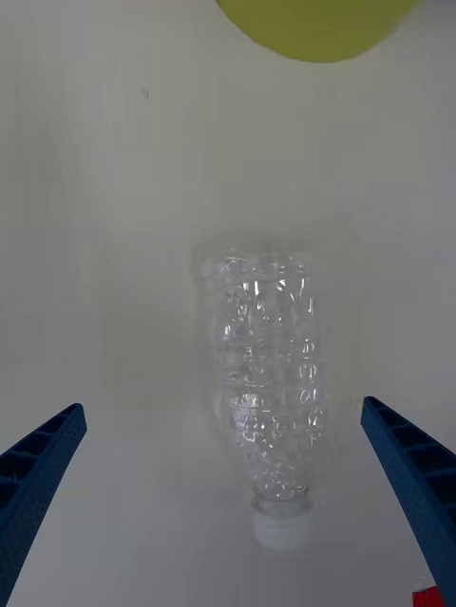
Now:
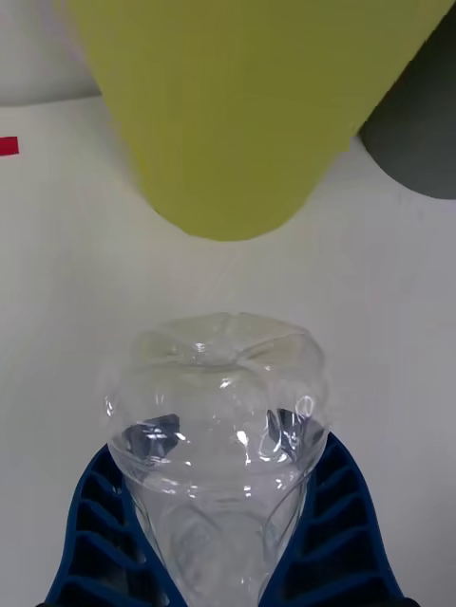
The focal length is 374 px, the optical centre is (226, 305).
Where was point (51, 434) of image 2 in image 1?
[70, 248]
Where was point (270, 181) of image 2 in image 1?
out of view
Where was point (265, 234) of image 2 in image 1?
[342, 64]
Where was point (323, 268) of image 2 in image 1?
[400, 120]
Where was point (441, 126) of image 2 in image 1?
out of view
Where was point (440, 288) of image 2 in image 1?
out of view
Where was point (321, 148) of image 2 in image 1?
out of view
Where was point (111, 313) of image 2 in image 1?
[151, 119]
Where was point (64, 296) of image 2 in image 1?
[92, 86]
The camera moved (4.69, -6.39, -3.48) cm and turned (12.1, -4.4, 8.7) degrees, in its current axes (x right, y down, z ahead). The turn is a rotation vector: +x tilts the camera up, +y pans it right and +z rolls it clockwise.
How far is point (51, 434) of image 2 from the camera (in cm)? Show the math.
In image 1: (70, 248)
Lens distortion: small
Without the rotation = (70, 248) rotated by (-12.1, 4.4, -8.7) degrees = (103, 349)
Parallax in y = 349 − 434 = -85 px
Pixels from centre = 349 − 305 = 44 px
Depth = (focal length × move down − pixels from centre × move ahead) / parallax = (374 × (-6.39) − 44 × (-3.48)) / (-85) = (-2389.86 − (-153.12)) / (-85) = -2236.74 / (-85) = 26.3 cm
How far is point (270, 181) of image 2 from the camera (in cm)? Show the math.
In image 1: out of view, so can't triangulate
Depth ≈ 22.9 cm
